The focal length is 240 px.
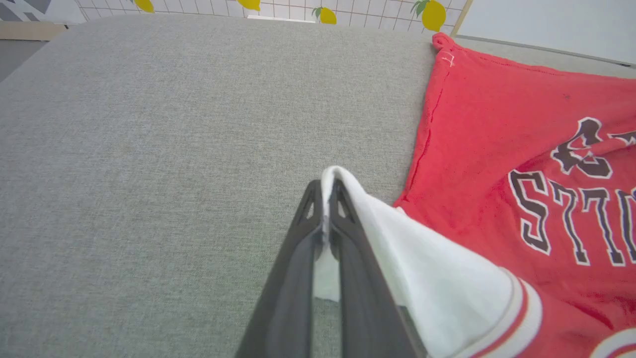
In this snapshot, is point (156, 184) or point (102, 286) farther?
point (156, 184)

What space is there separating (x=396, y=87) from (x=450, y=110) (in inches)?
2.19

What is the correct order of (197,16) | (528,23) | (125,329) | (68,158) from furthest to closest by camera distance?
(528,23) > (197,16) > (68,158) > (125,329)

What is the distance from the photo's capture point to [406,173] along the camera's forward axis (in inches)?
7.28

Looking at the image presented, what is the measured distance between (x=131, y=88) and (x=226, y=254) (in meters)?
0.190

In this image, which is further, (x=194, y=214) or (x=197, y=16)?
(x=197, y=16)

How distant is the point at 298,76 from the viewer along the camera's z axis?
9.50 inches

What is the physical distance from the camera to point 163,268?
0.459 feet

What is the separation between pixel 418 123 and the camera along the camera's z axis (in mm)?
216

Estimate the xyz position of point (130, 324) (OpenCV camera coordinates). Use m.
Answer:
(-0.100, 0.084, 0.125)

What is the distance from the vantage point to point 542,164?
193 millimetres

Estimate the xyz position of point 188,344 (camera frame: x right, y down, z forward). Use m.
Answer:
(-0.068, 0.092, 0.124)

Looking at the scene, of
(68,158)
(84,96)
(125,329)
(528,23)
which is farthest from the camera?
(528,23)

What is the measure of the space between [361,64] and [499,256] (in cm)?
21.6

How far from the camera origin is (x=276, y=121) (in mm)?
204

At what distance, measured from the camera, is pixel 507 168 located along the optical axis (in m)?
0.185

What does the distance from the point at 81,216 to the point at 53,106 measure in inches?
5.23

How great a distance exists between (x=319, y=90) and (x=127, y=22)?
0.286 m

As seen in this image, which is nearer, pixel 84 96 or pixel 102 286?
pixel 102 286

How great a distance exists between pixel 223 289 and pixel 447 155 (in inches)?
7.31

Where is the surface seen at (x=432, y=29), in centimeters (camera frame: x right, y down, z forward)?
(37.3, -45.5, 76.8)

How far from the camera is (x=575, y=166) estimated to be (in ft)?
0.645

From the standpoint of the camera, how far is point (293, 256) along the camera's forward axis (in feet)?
0.224
